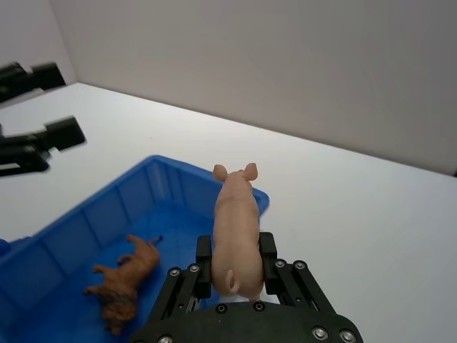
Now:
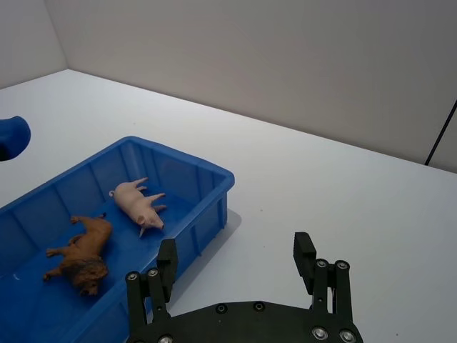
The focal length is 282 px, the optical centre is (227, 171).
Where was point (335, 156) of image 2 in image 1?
[360, 169]
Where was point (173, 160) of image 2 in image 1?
[202, 181]
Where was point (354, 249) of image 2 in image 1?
[394, 270]
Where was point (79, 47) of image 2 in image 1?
[89, 61]
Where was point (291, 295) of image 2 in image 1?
hidden
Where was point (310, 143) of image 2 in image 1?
[333, 157]
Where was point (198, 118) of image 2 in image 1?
[216, 132]
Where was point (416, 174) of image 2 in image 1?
[447, 187]
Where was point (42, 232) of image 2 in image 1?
[71, 260]
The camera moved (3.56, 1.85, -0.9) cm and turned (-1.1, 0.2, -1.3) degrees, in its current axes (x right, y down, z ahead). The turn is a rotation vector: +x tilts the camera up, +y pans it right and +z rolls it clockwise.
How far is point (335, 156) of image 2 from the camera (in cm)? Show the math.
In image 1: (360, 169)
Lens distortion: small
Without the rotation = (360, 169) rotated by (1.1, -0.2, 1.3) degrees = (359, 167)
Parallax in x = 359 − 335 = 24 px
Pixels from centre = 359 − 227 = 132 px
Depth = (focal length × move right − pixels from centre × move ahead) / parallax = (282 × 3.56 − 132 × (-0.9)) / 24 = (1003.92 − (-118.8)) / 24 = 1122.72 / 24 = 46.8 cm
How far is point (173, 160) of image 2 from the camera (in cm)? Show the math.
In image 1: (202, 181)
Lens distortion: small
Without the rotation = (202, 181) rotated by (1.1, -0.2, 1.3) degrees = (201, 175)
Parallax in x = 201 − 173 = 28 px
Pixels from centre = 201 − 227 = -26 px
Depth = (focal length × move right − pixels from centre × move ahead) / parallax = (282 × 3.56 − (-26) × (-0.9)) / 28 = (1003.92 − 23.4) / 28 = 980.52 / 28 = 35.0 cm
